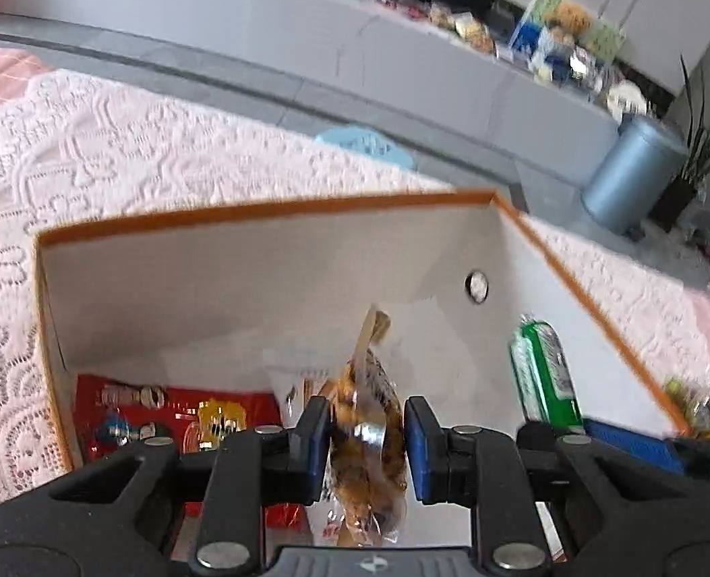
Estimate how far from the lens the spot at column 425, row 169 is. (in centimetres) ~143.4 centimetres
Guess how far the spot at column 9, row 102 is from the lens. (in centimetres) ~42.1 centimetres
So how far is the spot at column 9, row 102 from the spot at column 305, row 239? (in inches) ~16.2 inches
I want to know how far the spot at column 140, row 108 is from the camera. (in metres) ~0.482 metres
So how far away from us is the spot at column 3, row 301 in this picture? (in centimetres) ~27.7 centimetres
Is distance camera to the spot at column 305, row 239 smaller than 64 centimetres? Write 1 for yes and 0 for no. 1
